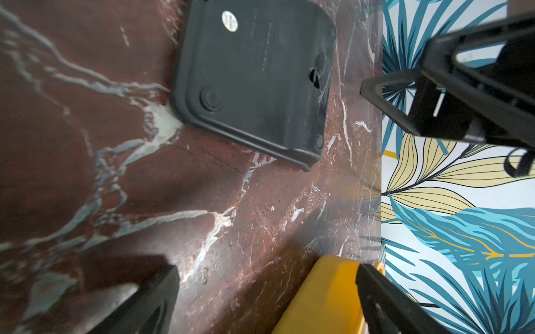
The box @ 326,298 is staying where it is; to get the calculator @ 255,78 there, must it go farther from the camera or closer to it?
Farther.
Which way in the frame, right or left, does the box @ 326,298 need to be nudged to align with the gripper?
Left.
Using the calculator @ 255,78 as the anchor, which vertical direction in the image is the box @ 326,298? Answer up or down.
Down.
